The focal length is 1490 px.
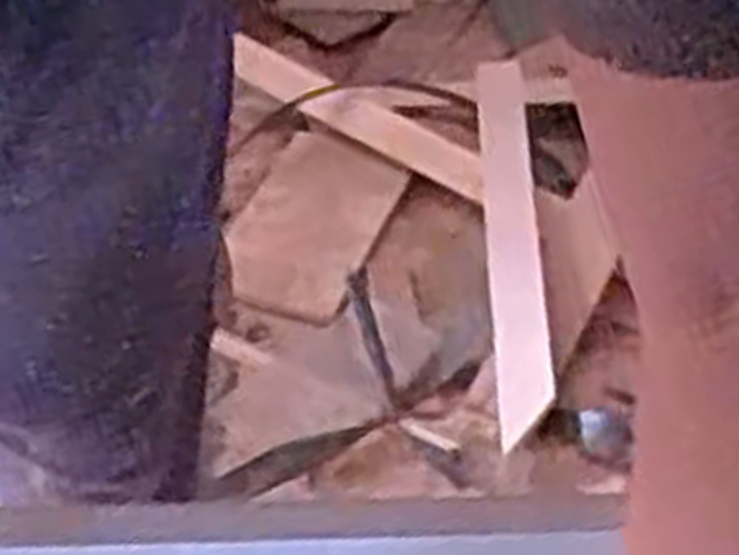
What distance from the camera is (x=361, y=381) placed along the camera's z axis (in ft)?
4.552

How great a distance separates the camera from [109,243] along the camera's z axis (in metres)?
0.655

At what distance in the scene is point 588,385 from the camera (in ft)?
4.546

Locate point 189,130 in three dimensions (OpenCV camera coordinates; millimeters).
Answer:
(-79, -64, 650)

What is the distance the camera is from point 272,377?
4.565 ft

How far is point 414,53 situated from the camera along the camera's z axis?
1.849 metres

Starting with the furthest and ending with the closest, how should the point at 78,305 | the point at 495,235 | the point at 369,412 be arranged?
the point at 495,235 > the point at 369,412 > the point at 78,305

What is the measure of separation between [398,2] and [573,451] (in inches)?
29.22

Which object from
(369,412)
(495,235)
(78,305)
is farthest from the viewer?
(495,235)

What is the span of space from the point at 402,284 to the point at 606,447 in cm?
27.3

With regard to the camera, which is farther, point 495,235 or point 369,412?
point 495,235

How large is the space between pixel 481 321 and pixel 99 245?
830 millimetres

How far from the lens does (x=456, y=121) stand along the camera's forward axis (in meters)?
1.623

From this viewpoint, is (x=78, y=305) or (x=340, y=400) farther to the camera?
(x=340, y=400)

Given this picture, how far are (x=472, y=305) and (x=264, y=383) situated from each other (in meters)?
0.222

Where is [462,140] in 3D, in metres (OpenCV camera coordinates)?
(0.099, -0.145, 1.595)

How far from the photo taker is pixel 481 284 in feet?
4.831

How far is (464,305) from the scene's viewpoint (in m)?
1.463

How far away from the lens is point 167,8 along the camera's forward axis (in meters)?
0.606

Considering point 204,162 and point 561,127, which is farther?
point 561,127

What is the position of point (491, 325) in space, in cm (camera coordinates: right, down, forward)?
(11.6, 4.5, 144.3)

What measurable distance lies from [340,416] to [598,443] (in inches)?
9.00

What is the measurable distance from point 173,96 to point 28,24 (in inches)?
2.97
